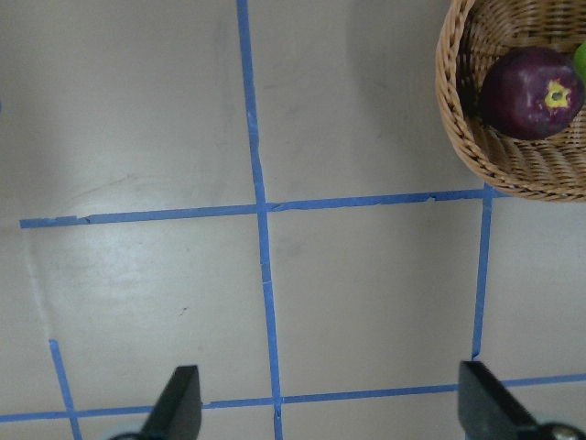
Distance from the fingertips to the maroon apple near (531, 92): 29 cm.
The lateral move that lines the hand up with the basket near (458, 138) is 12 cm right.
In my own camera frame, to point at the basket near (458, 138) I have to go up.
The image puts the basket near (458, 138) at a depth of 36 cm.
